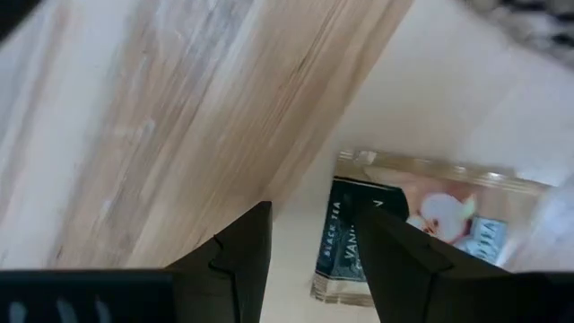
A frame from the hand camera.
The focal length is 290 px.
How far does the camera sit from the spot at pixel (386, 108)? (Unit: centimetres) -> 11.0
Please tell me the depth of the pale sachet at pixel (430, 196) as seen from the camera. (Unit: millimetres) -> 118
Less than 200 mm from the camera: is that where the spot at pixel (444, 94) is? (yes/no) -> yes
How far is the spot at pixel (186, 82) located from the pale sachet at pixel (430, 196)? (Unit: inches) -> 4.1
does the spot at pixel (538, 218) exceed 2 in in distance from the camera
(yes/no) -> yes
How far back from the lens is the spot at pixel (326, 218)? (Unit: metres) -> 0.121
